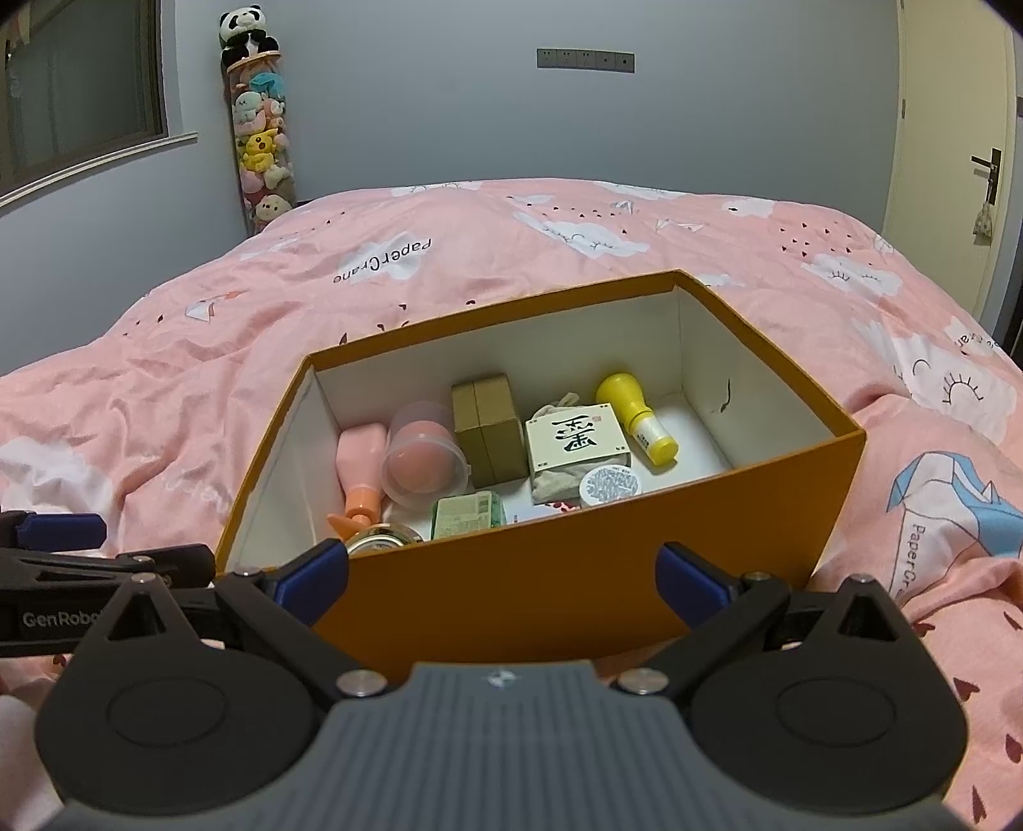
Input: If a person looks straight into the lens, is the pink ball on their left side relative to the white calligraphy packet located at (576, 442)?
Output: no
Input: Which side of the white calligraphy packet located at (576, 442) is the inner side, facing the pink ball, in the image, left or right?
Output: left
